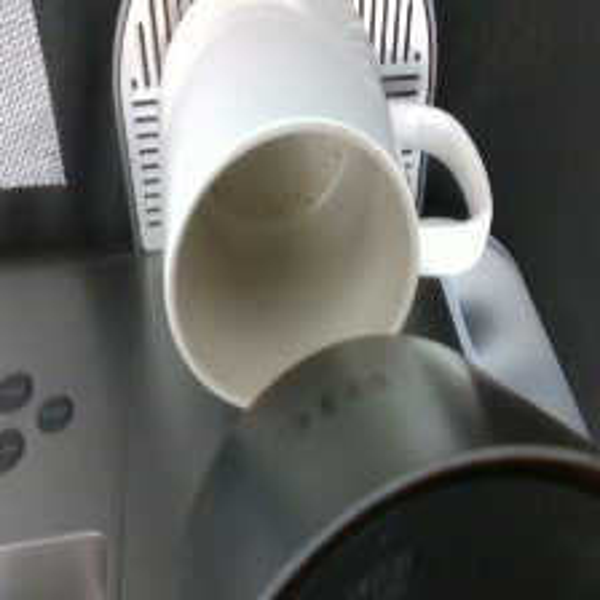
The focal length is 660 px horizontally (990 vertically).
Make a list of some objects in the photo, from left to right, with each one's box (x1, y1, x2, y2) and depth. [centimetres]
1. white textured cloth: [0, 0, 67, 188], 32.7 cm
2. white mug: [161, 0, 493, 407], 32.4 cm

